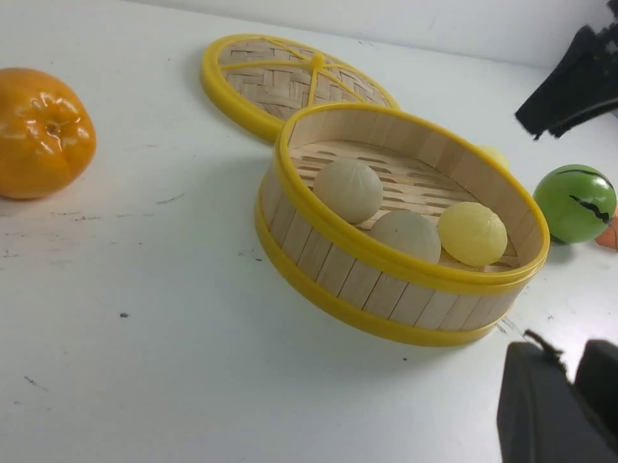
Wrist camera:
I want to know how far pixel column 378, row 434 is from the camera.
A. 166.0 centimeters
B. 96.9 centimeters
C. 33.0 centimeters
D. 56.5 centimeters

C.

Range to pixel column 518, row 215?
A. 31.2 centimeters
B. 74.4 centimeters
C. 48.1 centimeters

C.

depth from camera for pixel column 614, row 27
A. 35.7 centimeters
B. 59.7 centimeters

A.

